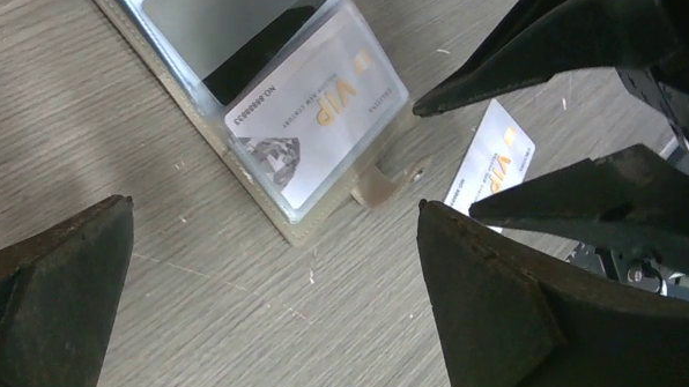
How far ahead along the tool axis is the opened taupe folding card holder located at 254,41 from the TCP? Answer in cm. 9.0
